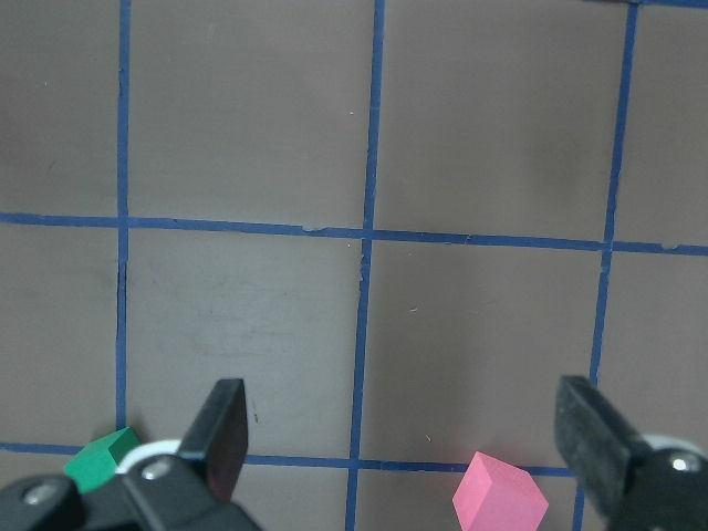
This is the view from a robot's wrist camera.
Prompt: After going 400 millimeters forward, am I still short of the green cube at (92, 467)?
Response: No

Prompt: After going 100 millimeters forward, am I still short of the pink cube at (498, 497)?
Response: Yes

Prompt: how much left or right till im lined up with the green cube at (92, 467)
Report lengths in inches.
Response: 10.4 inches to the left

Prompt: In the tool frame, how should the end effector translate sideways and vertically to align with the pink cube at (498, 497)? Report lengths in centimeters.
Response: 10.6 centimeters to the right, 23.5 centimeters down

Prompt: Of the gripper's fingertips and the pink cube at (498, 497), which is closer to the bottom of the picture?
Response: The pink cube at (498, 497)

